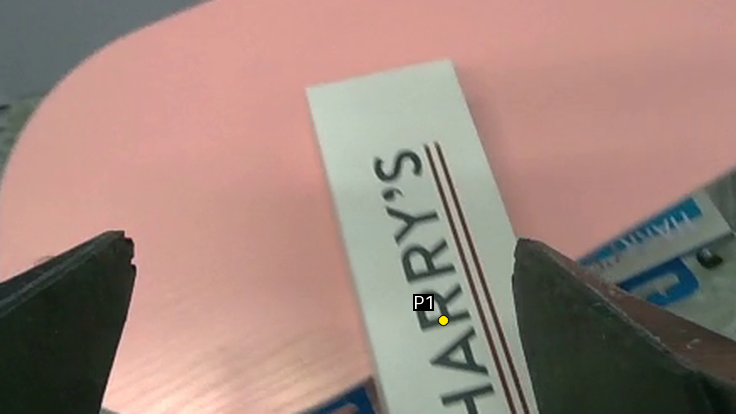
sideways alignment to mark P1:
Right 1.4 inches.
